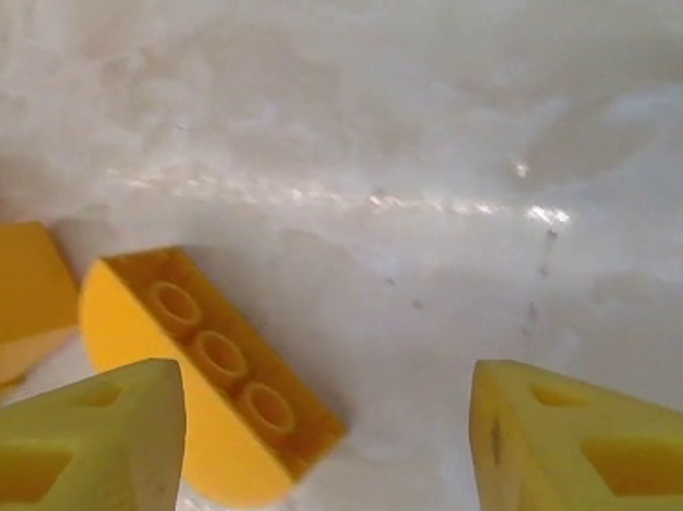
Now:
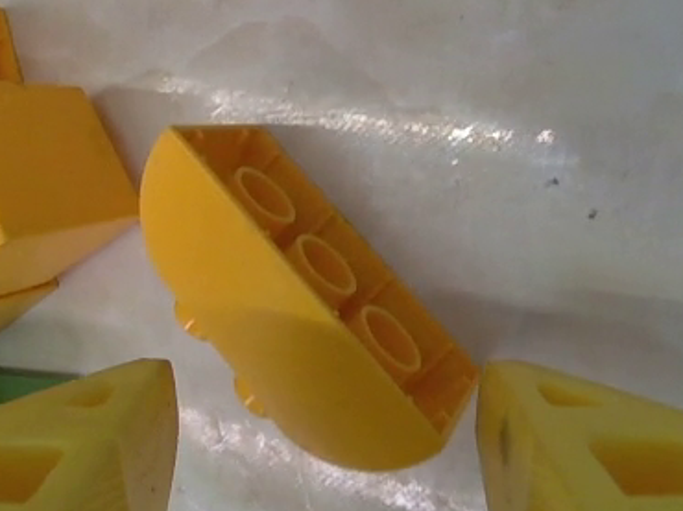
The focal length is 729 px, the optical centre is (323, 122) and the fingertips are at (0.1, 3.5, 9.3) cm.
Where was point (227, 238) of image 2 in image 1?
[143, 340]
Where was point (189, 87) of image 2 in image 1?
[122, 217]
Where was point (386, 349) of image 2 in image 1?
[264, 416]
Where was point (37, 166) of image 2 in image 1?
[4, 290]
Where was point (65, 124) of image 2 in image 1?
[27, 254]
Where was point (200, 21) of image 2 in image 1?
[130, 166]
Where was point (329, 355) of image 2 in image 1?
[215, 423]
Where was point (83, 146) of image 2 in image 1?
[41, 270]
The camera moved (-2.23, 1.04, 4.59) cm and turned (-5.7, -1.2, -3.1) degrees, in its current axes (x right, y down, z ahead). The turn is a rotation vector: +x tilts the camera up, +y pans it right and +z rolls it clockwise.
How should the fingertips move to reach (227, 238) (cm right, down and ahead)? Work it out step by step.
Match in image 1: (143, 340)
Lens distortion: small
Without the rotation = (143, 340) rotated by (5.7, 1.2, 3.1) degrees = (154, 253)
Disparity in x = 154 − 227 = -73 px
Pixels from centre = 154 − 323 = -169 px
Depth = (focal length × move right − pixels from centre × move ahead) ÷ disparity = (729 × (-2.23) − (-169) × 4.59) ÷ (-73) = (-1625.67 − (-775.71)) ÷ (-73) = -849.96 ÷ (-73) = 11.6 cm
Right of the camera = (x − centre x) × depth ÷ focal length = (227 − 323) × 11.6 ÷ 729 = -1.5 cm
Down from the camera = (y − centre y) × depth ÷ focal length = (238 − 122) × 11.6 ÷ 729 = 1.8 cm
From the fingertips = (right, down, depth) − fingertips = (-1.5, 1.8, 11.6) − (0.1, 3.5, 9.3) = (-1.6, -1.7, 2.3) cm
Between the fingers? no
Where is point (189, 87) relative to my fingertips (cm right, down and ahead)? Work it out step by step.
Match in image 1: (122, 217)
Lens distortion: small
Without the rotation = (122, 217) rotated by (5.7, 1.2, 3.1) degrees = (137, 133)
Disparity in x = 137 − 189 = -52 px
Pixels from centre = 137 − 323 = -186 px
Depth = (focal length × move right − pixels from centre × move ahead) ÷ disparity = (729 × (-2.23) − (-186) × 4.59) ÷ (-52) = (-1625.67 − (-853.74)) ÷ (-52) = -771.93 ÷ (-52) = 14.8 cm
Right of the camera = (x − centre x) × depth ÷ focal length = (189 − 323) × 14.8 ÷ 729 = -2.7 cm
Down from the camera = (y − centre y) × depth ÷ focal length = (87 − 122) × 14.8 ÷ 729 = -0.7 cm
From the fingertips = (right, down, depth) − fingertips = (-2.7, -0.7, 14.8) − (0.1, 3.5, 9.3) = (-2.8, -4.2, 5.5) cm
Between the fingers? no
